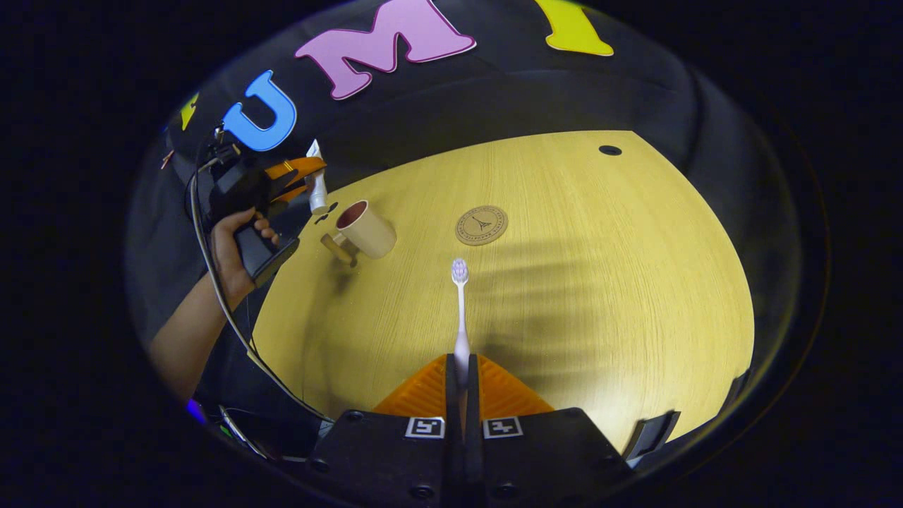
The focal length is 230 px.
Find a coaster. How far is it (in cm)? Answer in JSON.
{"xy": [481, 225], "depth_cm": 37.2}
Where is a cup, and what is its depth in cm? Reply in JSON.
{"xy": [365, 228], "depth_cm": 36.6}
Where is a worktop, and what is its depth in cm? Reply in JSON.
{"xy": [600, 282], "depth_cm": 23.8}
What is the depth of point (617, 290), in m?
0.221
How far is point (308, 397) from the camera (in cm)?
28.3
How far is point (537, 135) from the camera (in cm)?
47.6
